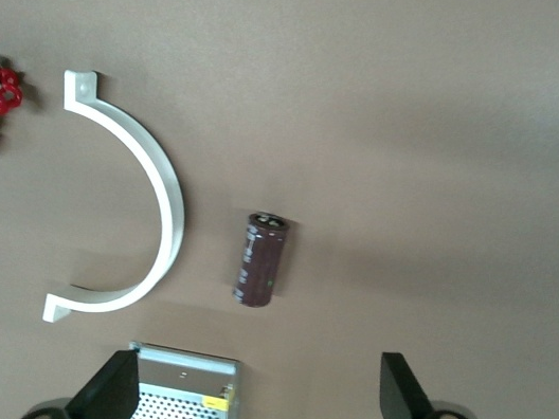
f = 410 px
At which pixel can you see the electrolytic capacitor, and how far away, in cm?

(260, 259), 27.8 centimetres

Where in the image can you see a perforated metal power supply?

(177, 417)

